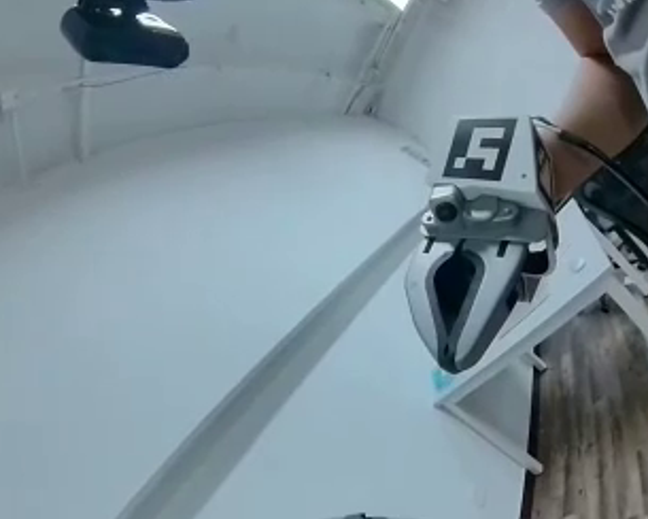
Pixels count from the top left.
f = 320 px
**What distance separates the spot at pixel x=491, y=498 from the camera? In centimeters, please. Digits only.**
98.4

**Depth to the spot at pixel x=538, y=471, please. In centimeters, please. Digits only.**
111.1

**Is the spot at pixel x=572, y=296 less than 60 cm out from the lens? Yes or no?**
no

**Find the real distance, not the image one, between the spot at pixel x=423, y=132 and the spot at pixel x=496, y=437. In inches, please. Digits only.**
147.0

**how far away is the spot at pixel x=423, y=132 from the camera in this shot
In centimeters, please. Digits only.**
400.1

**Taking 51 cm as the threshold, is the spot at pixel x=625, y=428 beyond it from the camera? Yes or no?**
yes

